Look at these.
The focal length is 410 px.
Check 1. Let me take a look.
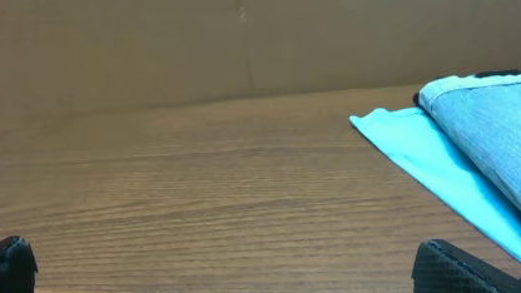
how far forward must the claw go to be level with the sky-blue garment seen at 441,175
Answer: 25.6 centimeters
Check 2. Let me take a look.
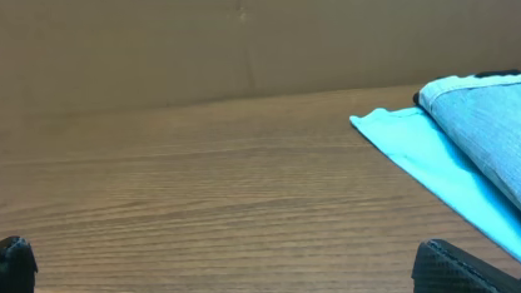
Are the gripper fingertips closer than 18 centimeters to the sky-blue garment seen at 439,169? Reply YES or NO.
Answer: NO
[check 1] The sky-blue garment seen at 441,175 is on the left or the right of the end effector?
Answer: right
